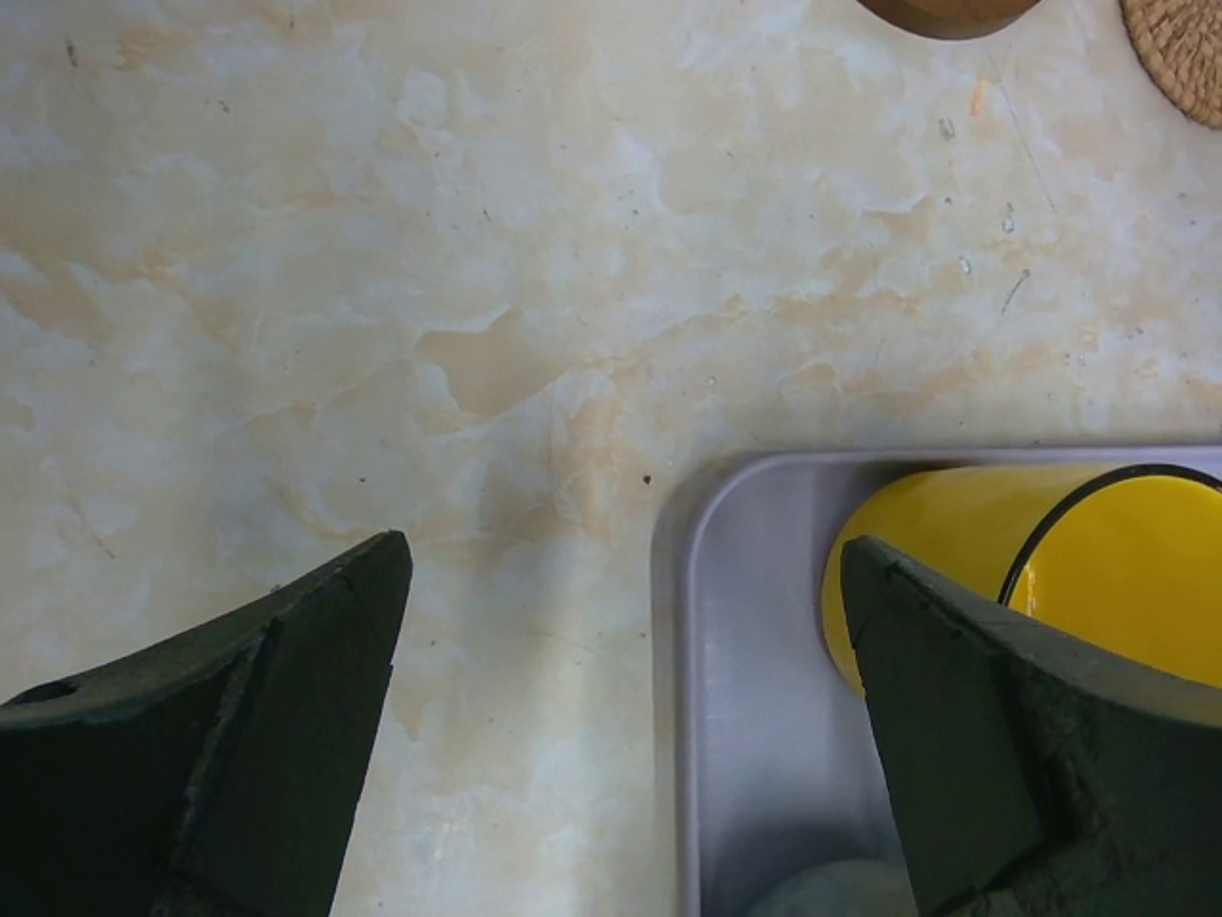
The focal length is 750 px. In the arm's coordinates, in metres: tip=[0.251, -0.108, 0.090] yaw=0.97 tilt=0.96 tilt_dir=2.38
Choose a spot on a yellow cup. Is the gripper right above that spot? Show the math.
Yellow cup: pixel (1104, 553)
Spot straight below the gripper: (569, 540)
Error right in the image ≈ 0.153 m
Error up in the image ≈ -0.003 m
Image right, in the arm's axes = (cos(yaw), sin(yaw)) = (cos(0.97), sin(0.97)) = (0.565, 0.825)
Image up, in the arm's axes = (-sin(yaw), cos(yaw)) = (-0.825, 0.565)
Move = error right × image right + error up × image up = 0.153 × (0.565, 0.825) + (-0.003) × (-0.825, 0.565) = (0.089, 0.125) m
New position = tip + move = (0.251, -0.108) + (0.089, 0.125) = (0.340, 0.017) m
Length of the move = √(0.089² + 0.125²) = 0.153 m
Lined up (within 0.02 m)? 0.153 ≥ 0.02, so no
